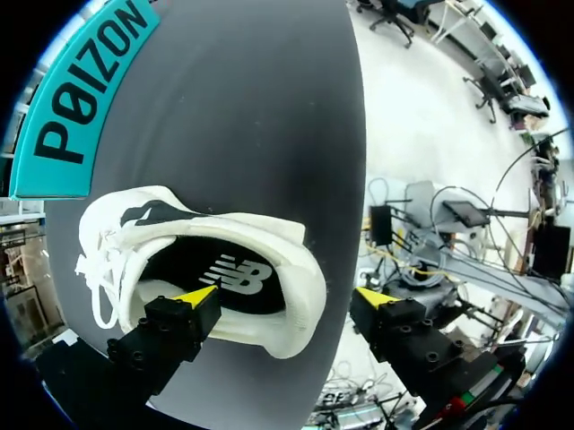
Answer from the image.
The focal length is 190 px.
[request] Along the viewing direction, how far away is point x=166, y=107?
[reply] 17 centimetres.
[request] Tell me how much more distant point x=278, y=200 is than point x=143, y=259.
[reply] 11 centimetres.
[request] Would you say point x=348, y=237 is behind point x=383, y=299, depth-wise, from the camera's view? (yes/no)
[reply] Yes.
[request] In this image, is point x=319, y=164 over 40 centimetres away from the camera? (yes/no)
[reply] No.
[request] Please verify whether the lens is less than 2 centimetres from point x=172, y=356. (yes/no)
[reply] No.
